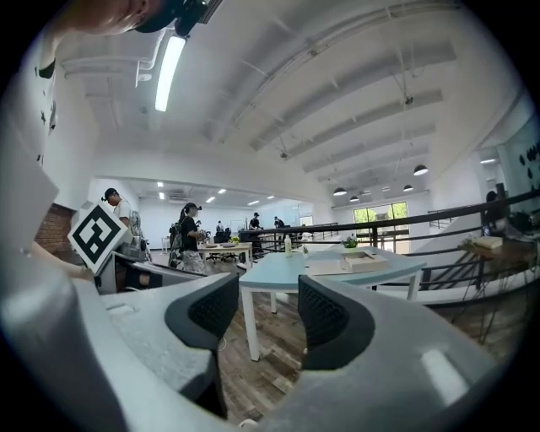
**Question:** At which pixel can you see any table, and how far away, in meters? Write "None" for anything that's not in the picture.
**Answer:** (288,266), 0.97 m

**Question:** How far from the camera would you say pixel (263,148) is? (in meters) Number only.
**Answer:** 4.13

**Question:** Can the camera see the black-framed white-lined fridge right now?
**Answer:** no

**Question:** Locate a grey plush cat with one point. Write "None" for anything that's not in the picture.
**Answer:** None

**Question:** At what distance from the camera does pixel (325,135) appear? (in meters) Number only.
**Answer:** 3.62

